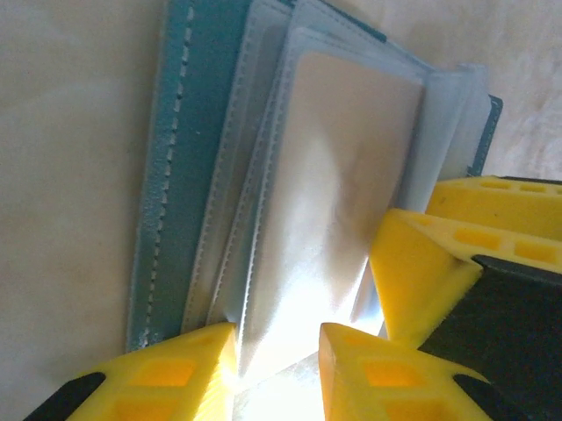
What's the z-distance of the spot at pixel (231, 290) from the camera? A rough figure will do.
It's 8 centimeters away.
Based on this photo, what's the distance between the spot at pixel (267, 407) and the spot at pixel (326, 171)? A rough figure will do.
Just about 9 centimeters.
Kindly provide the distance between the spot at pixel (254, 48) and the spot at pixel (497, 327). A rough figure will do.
8 centimeters or so.
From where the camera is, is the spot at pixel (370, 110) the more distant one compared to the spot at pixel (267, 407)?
no
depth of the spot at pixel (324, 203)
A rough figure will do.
It's about 9 centimeters away.
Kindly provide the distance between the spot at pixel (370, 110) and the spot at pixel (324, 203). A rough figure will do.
I'd say 3 centimeters.
